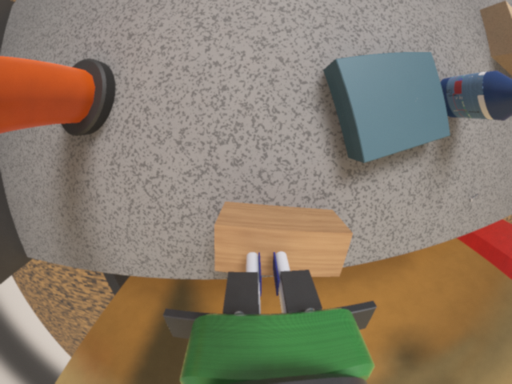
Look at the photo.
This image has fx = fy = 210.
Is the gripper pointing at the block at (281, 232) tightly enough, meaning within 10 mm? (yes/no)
No
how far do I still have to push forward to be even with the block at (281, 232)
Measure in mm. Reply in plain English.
Along where the gripper points, the separation between its tips and the block at (281, 232) is 8 mm.
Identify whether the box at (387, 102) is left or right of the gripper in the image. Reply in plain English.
The lateral correction needed for the box at (387, 102) is to the right.
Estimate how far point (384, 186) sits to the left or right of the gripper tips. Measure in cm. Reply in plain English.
The arm's lateral step to align the jaws with point (384, 186) is 13.4 cm to the right.
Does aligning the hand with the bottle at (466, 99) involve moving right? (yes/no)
Yes
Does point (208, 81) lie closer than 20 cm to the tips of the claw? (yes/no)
Yes
